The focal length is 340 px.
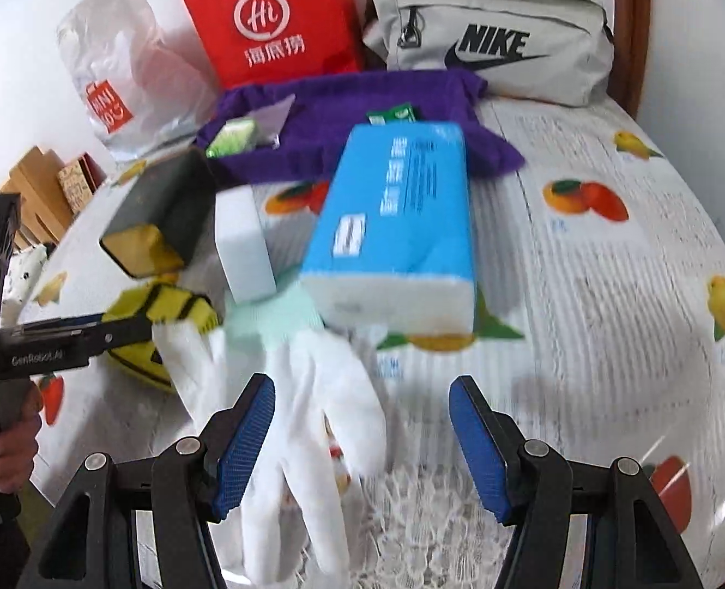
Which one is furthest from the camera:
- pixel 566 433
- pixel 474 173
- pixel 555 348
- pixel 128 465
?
pixel 474 173

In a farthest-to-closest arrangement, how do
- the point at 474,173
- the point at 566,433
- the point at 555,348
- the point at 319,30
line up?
the point at 319,30 → the point at 474,173 → the point at 555,348 → the point at 566,433

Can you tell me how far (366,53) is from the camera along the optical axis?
426 mm

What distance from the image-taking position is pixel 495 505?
0.214 feet

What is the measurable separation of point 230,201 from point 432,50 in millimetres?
336

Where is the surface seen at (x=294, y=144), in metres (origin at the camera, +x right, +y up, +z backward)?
(-0.064, 0.140, -0.289)

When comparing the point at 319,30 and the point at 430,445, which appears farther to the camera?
the point at 319,30

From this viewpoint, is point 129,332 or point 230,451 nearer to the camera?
point 230,451

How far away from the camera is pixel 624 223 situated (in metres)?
0.214

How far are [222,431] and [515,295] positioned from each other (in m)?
0.183

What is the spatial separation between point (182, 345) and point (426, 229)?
6.01 inches

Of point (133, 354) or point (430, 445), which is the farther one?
point (133, 354)

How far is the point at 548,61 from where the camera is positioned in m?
0.306

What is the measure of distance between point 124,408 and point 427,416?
0.217 meters

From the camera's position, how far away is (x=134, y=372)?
7.52 inches

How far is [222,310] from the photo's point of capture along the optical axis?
23.6 cm

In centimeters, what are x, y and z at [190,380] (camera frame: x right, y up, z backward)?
(-10.0, -5.0, -17.3)

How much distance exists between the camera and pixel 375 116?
35.7cm

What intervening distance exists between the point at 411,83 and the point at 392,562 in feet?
1.571

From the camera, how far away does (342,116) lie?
377 mm

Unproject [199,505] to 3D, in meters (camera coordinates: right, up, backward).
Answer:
(-0.036, -0.047, -0.057)

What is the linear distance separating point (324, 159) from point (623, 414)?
0.302 m

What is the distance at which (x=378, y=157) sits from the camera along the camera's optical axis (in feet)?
0.687
